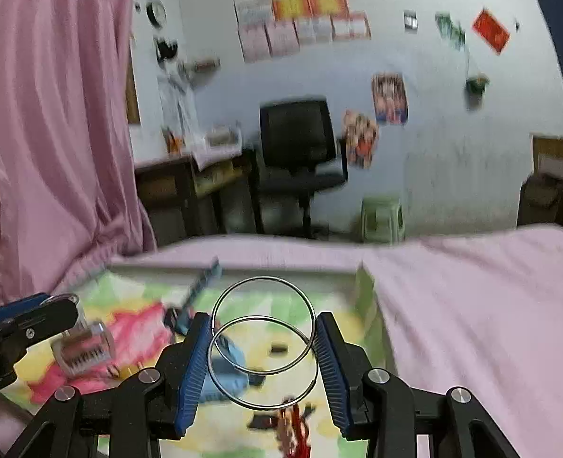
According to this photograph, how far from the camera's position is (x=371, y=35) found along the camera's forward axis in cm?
167.8

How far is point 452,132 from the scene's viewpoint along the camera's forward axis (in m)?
1.809

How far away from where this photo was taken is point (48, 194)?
24.14 inches

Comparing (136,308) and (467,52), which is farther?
(467,52)

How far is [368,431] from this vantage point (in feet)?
0.195

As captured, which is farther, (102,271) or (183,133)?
(183,133)

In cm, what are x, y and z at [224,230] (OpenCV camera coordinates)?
(-42.5, 1.3, 212.3)

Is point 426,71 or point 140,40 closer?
point 140,40

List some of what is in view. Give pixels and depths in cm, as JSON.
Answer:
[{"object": "bed", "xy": [495, 306], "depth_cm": 25.3}]

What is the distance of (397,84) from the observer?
5.807ft

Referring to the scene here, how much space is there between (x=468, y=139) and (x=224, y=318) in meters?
2.260

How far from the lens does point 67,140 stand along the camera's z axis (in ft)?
2.124

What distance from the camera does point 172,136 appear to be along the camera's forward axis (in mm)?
1484

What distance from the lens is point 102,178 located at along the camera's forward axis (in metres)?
0.803

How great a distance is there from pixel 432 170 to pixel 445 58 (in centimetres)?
89.8

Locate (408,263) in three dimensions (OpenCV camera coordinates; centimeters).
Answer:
(19.5, 5.0, 41.4)

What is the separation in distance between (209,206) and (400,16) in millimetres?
2071

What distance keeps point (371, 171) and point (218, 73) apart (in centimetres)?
130.9
